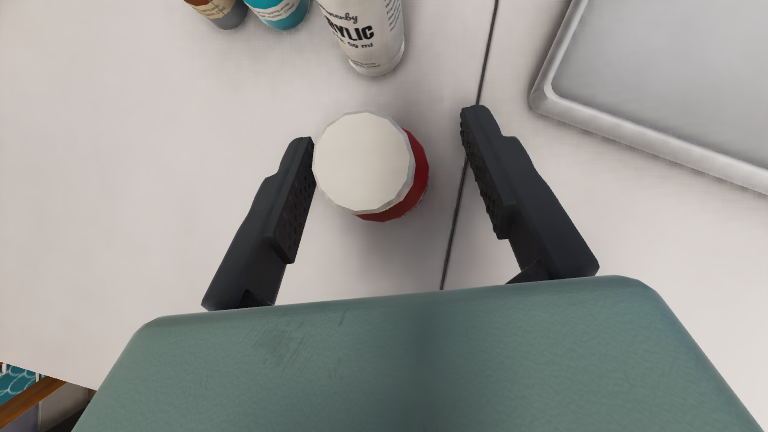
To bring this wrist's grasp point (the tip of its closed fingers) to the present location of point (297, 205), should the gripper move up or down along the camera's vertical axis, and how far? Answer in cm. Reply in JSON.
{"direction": "down", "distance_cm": 3.5}

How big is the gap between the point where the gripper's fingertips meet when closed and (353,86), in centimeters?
5.2

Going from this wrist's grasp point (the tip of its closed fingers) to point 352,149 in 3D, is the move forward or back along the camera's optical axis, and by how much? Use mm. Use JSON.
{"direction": "back", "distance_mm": 65}

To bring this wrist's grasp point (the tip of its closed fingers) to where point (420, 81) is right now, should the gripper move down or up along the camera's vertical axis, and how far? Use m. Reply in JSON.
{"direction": "up", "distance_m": 0.037}

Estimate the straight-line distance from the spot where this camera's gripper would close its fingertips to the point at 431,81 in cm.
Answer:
5.2

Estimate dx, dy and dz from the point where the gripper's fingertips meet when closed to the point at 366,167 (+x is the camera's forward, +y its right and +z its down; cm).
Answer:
(-6.5, -0.5, 2.8)

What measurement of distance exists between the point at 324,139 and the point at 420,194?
3.6cm

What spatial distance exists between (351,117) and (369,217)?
35 millimetres

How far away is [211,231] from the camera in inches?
7.07

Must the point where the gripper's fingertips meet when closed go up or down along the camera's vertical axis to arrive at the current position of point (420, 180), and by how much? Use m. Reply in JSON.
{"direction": "down", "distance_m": 0.028}

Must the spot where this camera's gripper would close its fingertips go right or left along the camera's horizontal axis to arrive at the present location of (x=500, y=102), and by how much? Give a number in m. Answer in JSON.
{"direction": "right", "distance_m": 0.063}

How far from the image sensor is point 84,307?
0.197 m

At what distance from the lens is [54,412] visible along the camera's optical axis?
1214 mm

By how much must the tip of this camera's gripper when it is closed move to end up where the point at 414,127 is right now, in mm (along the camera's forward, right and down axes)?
(29, 16, -12)

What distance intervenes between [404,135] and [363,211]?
0.066 ft

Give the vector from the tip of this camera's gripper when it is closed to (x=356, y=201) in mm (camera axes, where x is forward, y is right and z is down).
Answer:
(-64, -8, 36)

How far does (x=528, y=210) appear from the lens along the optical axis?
0.227 ft

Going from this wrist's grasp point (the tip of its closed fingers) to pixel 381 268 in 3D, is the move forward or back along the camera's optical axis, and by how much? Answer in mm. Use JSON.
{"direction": "forward", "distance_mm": 37}

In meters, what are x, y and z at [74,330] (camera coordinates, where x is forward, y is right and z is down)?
(0.200, -0.226, 0.084)

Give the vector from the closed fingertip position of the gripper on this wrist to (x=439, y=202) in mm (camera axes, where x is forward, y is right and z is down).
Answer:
(30, 31, 31)
